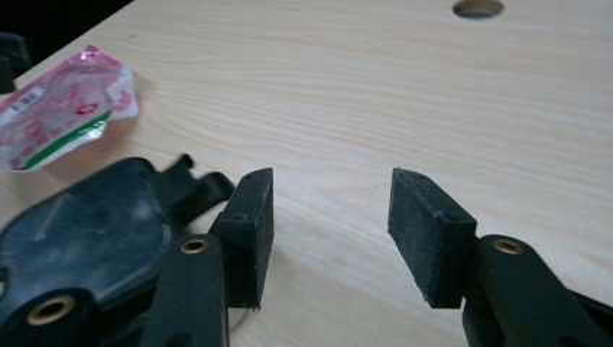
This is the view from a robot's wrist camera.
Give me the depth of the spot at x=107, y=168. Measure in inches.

5.9

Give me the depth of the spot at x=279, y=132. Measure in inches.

10.7

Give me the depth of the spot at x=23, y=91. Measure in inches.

14.7

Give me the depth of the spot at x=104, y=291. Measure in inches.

3.7

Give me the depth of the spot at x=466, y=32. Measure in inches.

12.2

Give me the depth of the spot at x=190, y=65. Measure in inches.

14.6

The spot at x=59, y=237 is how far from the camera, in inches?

5.1

